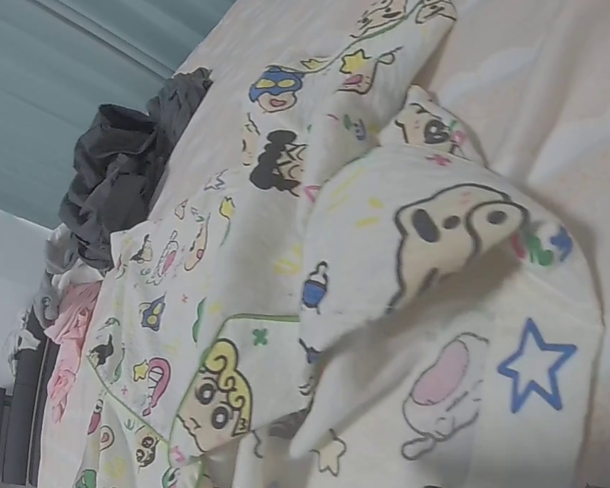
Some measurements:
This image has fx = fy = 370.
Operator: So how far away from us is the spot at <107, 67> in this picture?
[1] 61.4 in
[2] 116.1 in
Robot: [1] 61.4 in
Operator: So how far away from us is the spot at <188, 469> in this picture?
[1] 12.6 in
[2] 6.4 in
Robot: [2] 6.4 in
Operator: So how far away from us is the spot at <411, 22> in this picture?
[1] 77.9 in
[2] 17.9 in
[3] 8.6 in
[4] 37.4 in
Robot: [3] 8.6 in
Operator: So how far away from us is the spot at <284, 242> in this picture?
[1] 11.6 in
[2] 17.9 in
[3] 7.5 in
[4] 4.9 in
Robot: [3] 7.5 in
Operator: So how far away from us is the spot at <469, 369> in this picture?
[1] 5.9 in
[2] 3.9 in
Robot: [2] 3.9 in
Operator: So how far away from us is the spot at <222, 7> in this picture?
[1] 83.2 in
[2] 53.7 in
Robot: [2] 53.7 in
